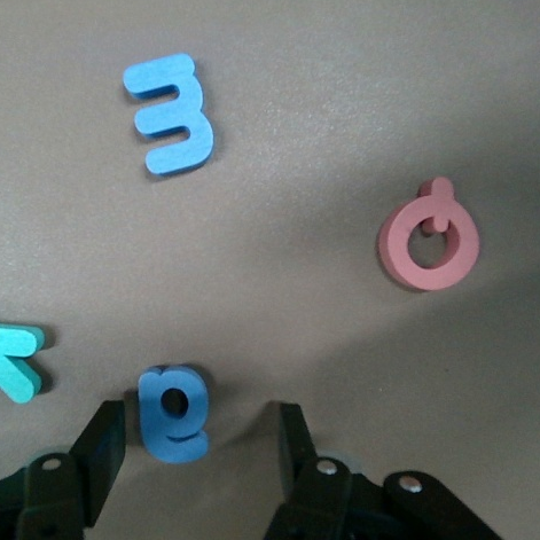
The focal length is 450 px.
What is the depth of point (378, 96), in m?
0.156
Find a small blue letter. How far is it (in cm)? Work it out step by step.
Position in the image: (174, 437)
Endpoints: (173, 367), (173, 462)
Span in the image = 462 − 367 = 95 px
Physical span ≈ 3.4 cm
Depth = focal length × physical span ÷ span in the image = 450 × 3.4 ÷ 95 = 16.1 cm
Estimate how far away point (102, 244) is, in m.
0.155
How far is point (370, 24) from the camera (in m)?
0.155
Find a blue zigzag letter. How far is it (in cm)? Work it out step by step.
Position in the image: (167, 75)
Endpoints: (155, 60), (185, 169)
Span in the image = √((185 − 155)² + (169 − 60)²) = 113 px
Physical span ≈ 3.7 cm
Depth = focal length × physical span ÷ span in the image = 450 × 3.7 ÷ 113 = 14.7 cm
